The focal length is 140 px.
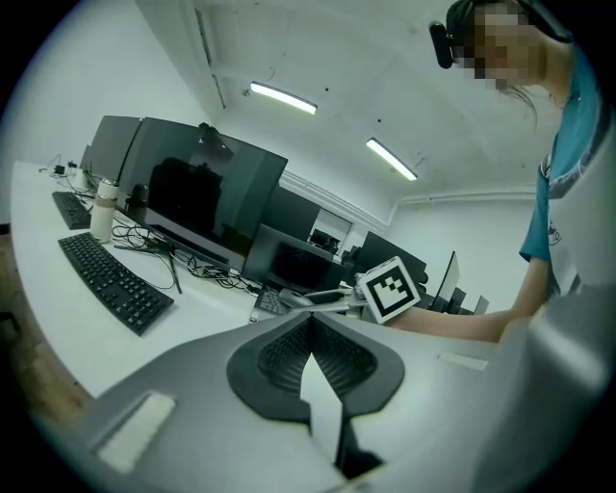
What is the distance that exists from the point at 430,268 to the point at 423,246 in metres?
0.482

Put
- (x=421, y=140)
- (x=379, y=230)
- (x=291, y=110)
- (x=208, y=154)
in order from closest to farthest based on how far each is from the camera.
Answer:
1. (x=208, y=154)
2. (x=421, y=140)
3. (x=291, y=110)
4. (x=379, y=230)

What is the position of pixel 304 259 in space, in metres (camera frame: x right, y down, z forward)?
(-0.024, 0.067, 0.582)

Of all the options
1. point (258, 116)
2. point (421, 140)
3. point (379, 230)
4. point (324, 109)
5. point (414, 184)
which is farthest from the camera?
point (379, 230)

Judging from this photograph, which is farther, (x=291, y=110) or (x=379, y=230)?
(x=379, y=230)

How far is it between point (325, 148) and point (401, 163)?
175.5cm

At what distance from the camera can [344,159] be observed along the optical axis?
314.2cm

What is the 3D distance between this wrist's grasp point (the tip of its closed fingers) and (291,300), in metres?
0.141

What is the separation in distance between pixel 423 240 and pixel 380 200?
4.842ft

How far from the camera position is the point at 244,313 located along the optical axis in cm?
38.7

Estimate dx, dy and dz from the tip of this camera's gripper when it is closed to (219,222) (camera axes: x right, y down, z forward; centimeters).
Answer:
(-25.6, -10.9, 24.8)

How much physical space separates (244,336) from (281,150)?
355.6 cm

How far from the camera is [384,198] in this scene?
3454 mm

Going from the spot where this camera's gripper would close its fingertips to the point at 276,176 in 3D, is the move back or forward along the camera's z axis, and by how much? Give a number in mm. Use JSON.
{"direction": "forward", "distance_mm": 253}

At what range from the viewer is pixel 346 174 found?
3.199m

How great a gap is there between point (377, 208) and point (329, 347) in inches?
154.24

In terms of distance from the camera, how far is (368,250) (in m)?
0.852

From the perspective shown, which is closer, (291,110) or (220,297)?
(220,297)

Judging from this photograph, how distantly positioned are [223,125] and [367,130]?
3181mm

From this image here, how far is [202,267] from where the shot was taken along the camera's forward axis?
1.576ft

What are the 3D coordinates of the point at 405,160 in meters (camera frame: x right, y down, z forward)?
(1.984, -1.726, 2.460)

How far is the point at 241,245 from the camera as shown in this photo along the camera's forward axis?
0.379 meters

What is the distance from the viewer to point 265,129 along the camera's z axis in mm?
2710

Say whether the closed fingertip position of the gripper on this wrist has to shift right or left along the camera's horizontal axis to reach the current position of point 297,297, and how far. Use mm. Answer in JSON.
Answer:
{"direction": "left", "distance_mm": 30}

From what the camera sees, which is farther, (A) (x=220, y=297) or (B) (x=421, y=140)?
(B) (x=421, y=140)

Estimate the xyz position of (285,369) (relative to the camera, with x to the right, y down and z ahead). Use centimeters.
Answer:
(-1.5, 7.6, 7.1)

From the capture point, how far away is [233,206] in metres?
0.357
